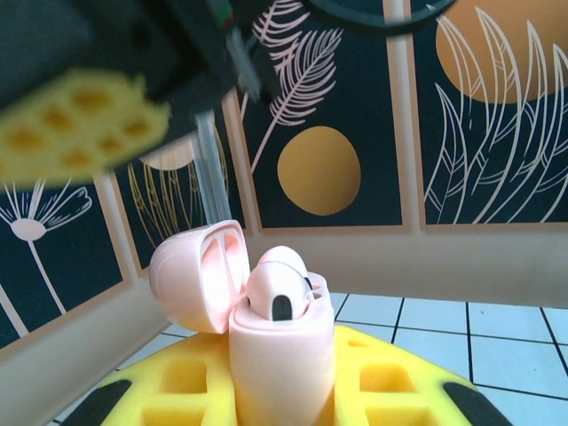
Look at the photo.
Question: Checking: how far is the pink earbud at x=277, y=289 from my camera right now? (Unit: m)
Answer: Approx. 0.067 m.

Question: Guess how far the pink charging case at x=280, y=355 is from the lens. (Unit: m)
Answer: Approx. 0.060 m.

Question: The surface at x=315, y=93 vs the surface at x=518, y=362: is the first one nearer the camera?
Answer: No.

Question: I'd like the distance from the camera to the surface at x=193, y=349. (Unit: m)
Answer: Approx. 0.075 m.

